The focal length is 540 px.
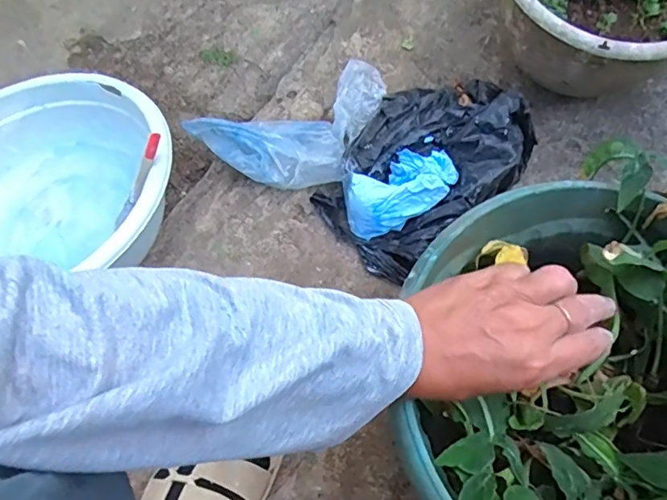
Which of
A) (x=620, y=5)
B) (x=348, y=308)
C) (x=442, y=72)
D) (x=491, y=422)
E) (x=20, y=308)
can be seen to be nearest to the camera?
(x=20, y=308)

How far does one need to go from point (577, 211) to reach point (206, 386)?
32.6 cm

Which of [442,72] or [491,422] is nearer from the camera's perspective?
[491,422]

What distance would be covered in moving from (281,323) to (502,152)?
400 mm

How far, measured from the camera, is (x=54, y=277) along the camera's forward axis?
21.5 centimetres

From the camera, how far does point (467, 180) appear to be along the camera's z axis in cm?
58.8

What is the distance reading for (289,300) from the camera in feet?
0.917

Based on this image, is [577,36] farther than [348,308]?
Yes

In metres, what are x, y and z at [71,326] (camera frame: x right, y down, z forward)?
(-0.101, 0.029, 0.209)

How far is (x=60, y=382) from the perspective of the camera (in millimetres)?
208

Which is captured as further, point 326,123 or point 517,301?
point 326,123

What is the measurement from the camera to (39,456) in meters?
0.195

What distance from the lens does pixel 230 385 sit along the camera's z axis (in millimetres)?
246

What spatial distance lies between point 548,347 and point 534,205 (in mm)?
138

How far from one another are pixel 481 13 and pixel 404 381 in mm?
624

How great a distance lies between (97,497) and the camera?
24.1 cm

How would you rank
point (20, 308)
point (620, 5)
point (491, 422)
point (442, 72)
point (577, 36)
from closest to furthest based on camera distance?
point (20, 308) → point (491, 422) → point (577, 36) → point (620, 5) → point (442, 72)

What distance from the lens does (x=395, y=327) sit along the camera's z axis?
0.297 metres

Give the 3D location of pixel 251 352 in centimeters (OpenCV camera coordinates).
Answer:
(-3.9, 4.8, 25.6)

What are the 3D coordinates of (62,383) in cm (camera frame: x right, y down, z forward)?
(-10.5, 5.2, 20.9)

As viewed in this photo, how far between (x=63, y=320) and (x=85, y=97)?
1.638 feet

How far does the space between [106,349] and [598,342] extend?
280mm

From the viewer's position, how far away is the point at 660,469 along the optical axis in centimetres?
33.3
